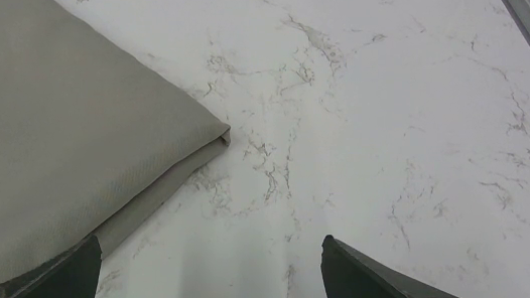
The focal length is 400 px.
Measured along the approach axis, the fingertips are short of the placemat at column 15, row 124 by 0.128 m.
Relative to the end effector, the placemat at column 15, row 124 falls on the left.
